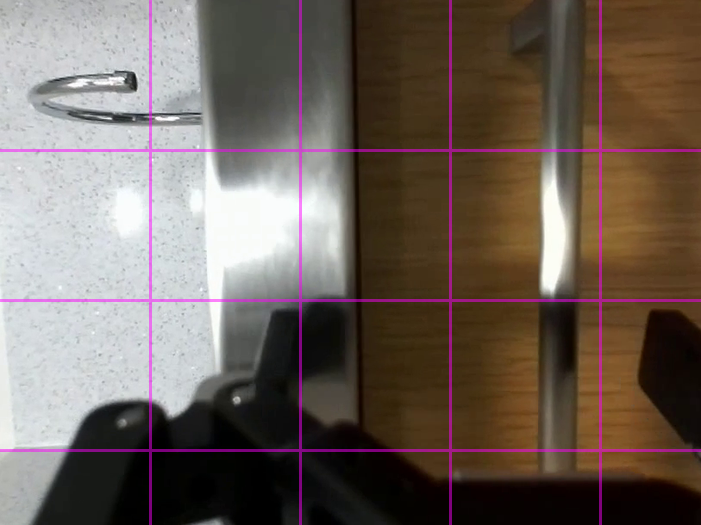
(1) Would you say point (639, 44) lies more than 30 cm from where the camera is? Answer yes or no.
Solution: No
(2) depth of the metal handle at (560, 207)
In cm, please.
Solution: 15.7 cm
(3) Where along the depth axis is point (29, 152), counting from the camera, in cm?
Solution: 89.3 cm
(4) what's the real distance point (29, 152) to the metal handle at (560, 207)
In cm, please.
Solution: 90.4 cm
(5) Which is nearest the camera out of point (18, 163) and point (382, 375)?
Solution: Point (382, 375)
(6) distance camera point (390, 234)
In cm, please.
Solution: 18.7 cm
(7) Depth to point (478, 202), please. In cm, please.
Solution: 18.6 cm
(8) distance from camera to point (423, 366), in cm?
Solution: 19.3 cm
